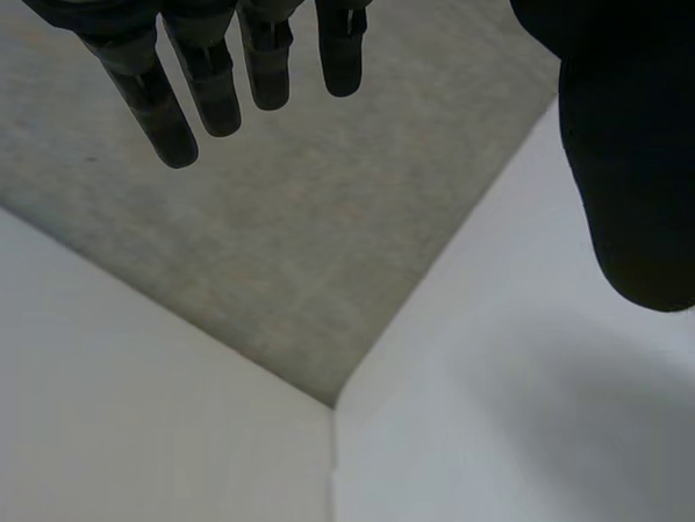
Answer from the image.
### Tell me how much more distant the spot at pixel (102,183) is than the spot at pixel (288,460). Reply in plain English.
I'd say 4.2 inches.

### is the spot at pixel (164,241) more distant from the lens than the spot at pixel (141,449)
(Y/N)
Y

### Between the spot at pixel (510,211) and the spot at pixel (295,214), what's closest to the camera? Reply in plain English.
The spot at pixel (510,211) is nearer the lens.

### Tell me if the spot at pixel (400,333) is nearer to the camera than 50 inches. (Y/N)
Y

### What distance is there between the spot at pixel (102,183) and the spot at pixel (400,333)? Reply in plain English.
Close to 17.7 inches.

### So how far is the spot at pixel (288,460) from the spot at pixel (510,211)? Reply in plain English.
Around 15.1 inches, point to point.

